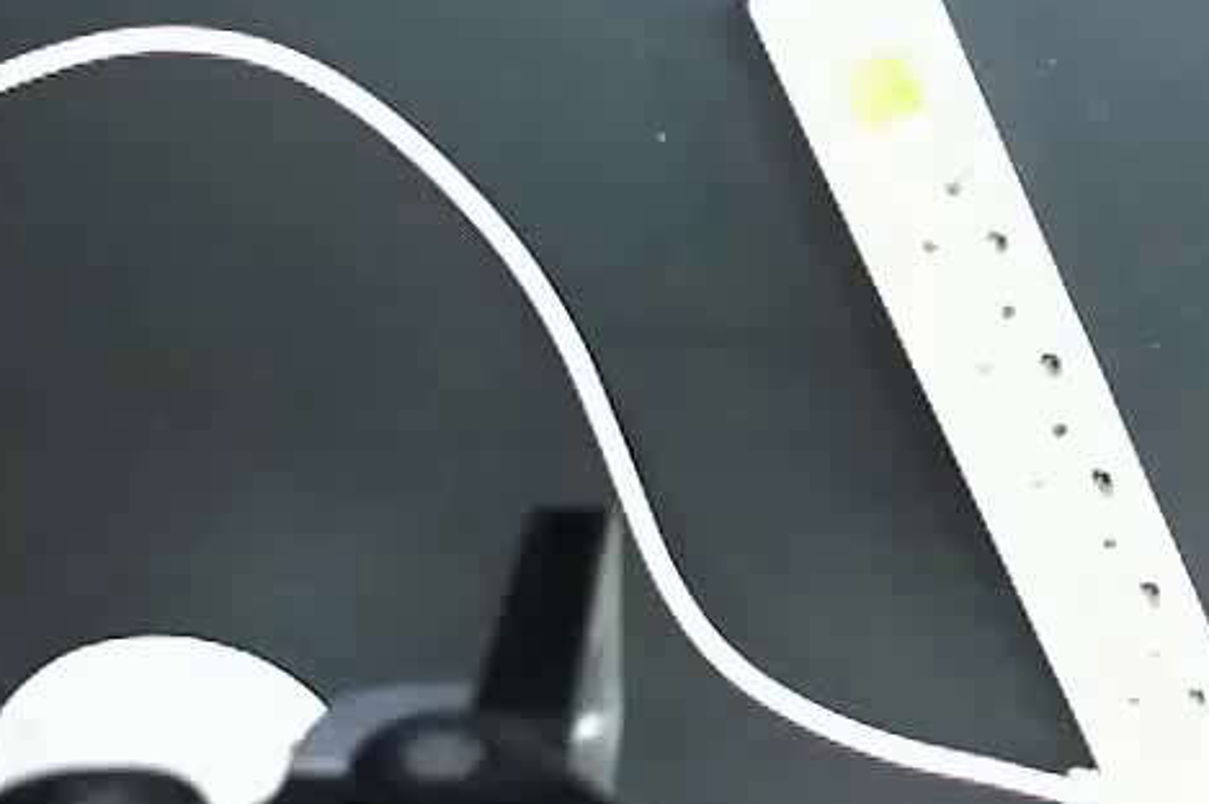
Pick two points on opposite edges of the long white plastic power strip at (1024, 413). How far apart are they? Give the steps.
Actual span ~ 5.2 cm
Edge pixels: (949, 446), (1103, 379)
Apparent span = sqrt((1103 - 949)**2 + (446 - 379)**2) = 168 px
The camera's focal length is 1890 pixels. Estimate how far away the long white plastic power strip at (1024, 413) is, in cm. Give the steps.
Depth = focal length * actual span / apparent span = 1890 * 5.2 / 168 = 58.5 cm
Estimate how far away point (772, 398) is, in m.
0.605
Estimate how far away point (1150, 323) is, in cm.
59.6
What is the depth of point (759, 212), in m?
0.585
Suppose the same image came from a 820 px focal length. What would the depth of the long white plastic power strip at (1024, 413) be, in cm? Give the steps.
Depth = focal length * actual span / apparent span = 820 * 5.2 / 168 = 25.4 cm
